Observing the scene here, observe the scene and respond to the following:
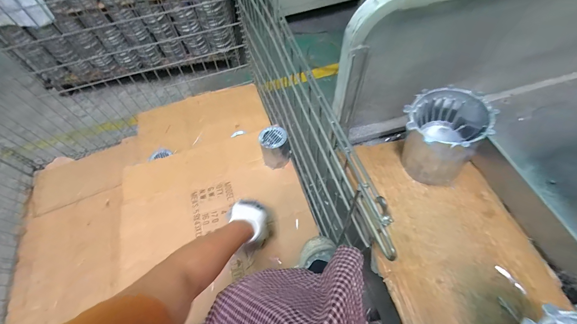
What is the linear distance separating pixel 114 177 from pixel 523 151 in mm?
1415

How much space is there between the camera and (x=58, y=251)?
3.472 ft

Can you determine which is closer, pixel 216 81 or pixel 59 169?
pixel 59 169

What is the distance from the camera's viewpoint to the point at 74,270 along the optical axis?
3.291 feet

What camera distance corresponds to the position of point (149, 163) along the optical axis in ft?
3.03

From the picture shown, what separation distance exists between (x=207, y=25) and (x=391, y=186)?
4.574 feet

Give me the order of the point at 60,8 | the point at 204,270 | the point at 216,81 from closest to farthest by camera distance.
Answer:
the point at 204,270 < the point at 60,8 < the point at 216,81

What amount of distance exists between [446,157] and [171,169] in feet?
2.65

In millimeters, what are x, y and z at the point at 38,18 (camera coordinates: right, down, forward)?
(-767, -441, 804)

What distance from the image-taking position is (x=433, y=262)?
1.134 ft

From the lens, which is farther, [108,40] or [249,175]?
[108,40]

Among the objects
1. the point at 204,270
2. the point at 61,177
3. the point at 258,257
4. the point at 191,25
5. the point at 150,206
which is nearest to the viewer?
the point at 204,270

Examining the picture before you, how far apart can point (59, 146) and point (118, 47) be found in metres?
0.58

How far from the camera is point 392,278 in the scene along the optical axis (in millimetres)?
336

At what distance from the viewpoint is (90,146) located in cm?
140.5

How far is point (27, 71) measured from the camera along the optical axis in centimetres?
146.2

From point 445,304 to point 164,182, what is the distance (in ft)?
2.66

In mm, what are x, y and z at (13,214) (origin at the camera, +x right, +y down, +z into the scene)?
(-1336, 258, 1273)

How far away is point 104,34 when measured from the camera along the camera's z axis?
4.202 ft

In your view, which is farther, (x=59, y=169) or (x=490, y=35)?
(x=59, y=169)

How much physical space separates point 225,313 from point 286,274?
0.412 feet

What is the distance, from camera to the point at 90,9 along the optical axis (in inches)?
45.29

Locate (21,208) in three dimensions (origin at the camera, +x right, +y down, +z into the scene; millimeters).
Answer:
(-1231, 216, 1209)
